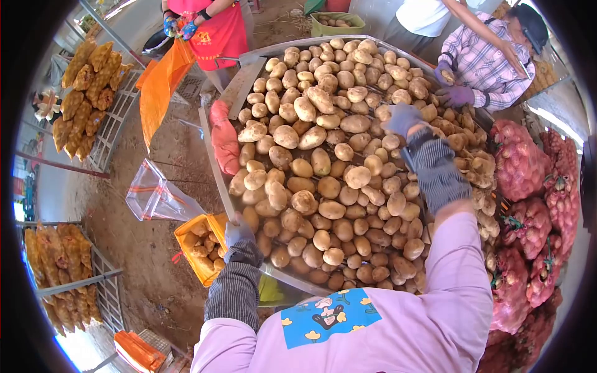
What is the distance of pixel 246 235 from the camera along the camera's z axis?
0.489 metres

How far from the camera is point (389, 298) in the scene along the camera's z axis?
0.254 m

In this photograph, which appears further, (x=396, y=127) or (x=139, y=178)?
(x=139, y=178)

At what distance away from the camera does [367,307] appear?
0.822 feet

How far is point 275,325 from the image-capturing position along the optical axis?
24.6 cm

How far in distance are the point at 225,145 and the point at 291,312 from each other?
0.495 metres

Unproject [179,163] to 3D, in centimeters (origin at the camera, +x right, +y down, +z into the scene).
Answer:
(-106.8, -18.8, 135.5)

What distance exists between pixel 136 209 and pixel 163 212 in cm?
16.6

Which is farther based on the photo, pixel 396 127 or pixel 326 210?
pixel 326 210

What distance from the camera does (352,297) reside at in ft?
0.947

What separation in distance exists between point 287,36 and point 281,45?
60.21 inches

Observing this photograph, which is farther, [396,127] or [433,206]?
[396,127]

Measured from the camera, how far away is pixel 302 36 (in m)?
1.703

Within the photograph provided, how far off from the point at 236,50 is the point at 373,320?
1210mm

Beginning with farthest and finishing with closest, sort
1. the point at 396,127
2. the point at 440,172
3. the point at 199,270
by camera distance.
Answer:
the point at 199,270 > the point at 396,127 > the point at 440,172

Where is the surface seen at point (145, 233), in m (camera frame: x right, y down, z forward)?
(-1.487, 0.448, 1.268)

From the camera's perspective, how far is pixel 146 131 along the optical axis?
2.752ft

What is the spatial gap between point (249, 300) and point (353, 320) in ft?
0.676

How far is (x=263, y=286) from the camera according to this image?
35.94 inches

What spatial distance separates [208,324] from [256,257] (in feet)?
0.754

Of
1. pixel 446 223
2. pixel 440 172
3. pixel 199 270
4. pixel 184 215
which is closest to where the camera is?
pixel 446 223

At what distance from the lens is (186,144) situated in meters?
1.385

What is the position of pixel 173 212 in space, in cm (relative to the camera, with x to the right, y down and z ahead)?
(-71.1, 14.4, 84.7)
